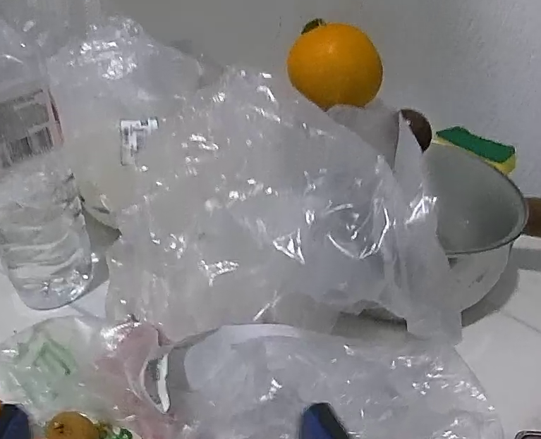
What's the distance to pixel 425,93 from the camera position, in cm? 49.7 centimetres
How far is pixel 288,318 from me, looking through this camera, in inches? 6.3 inches
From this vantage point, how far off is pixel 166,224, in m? 0.177 metres
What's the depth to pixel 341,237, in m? 0.128 metres
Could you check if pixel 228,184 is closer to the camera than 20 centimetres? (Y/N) Y
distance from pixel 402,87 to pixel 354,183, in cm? 41.7 centimetres
